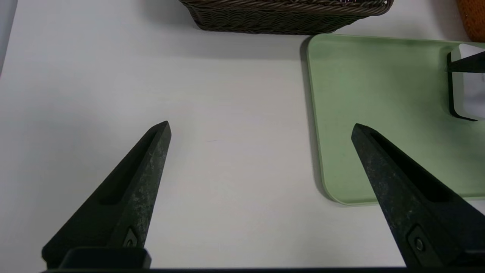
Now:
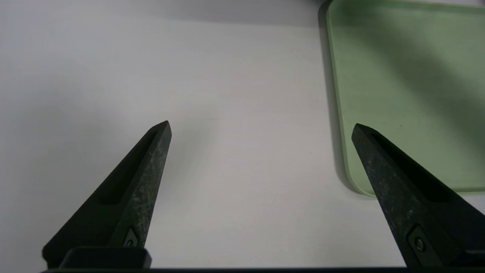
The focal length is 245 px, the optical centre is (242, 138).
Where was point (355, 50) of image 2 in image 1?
[332, 80]
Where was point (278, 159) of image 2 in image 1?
[265, 176]
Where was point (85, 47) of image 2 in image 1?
[102, 83]
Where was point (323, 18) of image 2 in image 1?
[303, 53]
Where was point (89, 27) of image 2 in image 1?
[105, 66]
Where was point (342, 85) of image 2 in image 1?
[320, 111]
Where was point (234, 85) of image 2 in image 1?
[227, 113]
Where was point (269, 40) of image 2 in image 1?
[258, 72]
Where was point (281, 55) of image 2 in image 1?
[268, 86]
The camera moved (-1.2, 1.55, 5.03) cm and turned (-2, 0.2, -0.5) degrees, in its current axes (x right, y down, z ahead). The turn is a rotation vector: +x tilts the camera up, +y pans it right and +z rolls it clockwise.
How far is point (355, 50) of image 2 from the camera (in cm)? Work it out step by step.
Match in image 1: (332, 80)
Lens distortion: small
With the camera's turn undone = (332, 80) rotated by (2, -0.2, 0.5) degrees = (332, 72)
Parallax in x = 332 - 355 = -23 px
Pixels from centre = 332 - 242 = 90 px
Depth = (focal length * move right - pixels from centre * move ahead) / parallax = (245 * (-1.2) - 90 * 5.03) / (-23) = (-294 - 452.7) / (-23) = -746.7 / (-23) = 32.5 cm
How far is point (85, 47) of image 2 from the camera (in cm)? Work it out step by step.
Match in image 1: (102, 83)
Lens distortion: small
With the camera's turn undone = (102, 83) rotated by (2, -0.2, 0.5) degrees = (100, 73)
Parallax in y = 73 - 47 = 26 px
Pixels from centre = 73 - 138 = -65 px
Depth = (focal length * move down - pixels from centre * move ahead) / parallax = (245 * 1.55 - (-65) * 5.03) / 26 = (379.75 - (-326.95)) / 26 = 706.7 / 26 = 27.2 cm
